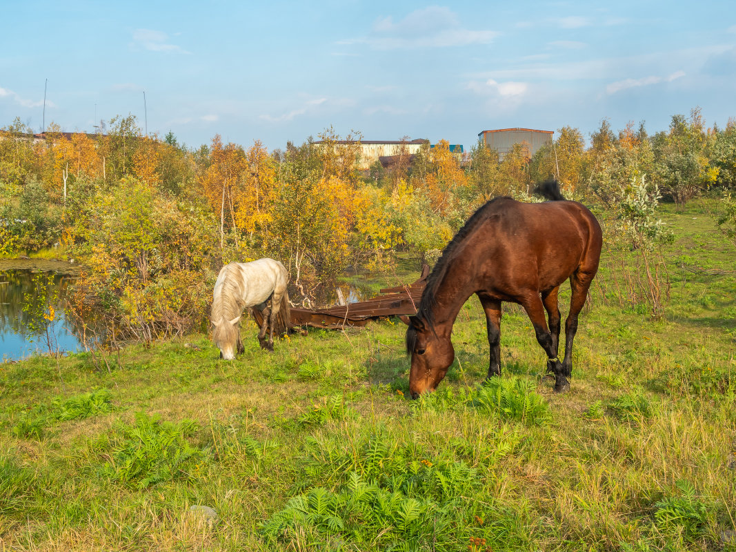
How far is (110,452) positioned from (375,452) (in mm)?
2680

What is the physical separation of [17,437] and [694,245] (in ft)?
79.9

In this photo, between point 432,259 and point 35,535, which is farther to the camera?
point 432,259

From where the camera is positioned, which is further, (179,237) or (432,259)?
(432,259)

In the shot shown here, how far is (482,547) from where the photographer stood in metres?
2.78

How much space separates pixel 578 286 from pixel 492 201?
7.08 ft

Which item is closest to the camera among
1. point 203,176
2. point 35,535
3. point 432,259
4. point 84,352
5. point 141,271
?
point 35,535

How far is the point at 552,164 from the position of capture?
5572 cm

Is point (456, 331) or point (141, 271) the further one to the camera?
point (141, 271)

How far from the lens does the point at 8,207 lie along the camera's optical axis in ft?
128

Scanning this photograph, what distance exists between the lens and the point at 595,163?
4602 centimetres

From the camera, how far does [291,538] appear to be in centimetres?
293

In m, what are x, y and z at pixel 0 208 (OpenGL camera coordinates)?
(-29.24, 5.41, -38.45)

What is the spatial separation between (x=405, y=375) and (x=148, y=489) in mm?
4119

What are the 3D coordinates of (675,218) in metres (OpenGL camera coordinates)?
(19.44, 3.64, -29.30)

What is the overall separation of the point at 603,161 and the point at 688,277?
2704 centimetres

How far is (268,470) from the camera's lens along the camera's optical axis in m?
4.00

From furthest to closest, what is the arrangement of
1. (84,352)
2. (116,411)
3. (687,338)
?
(84,352) → (687,338) → (116,411)

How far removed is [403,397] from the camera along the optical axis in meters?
6.06

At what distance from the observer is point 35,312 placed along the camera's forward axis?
59.3 feet

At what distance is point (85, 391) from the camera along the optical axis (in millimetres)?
8787

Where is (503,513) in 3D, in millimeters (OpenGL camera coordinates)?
(930, -1618, -3202)

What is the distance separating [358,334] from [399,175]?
54784mm
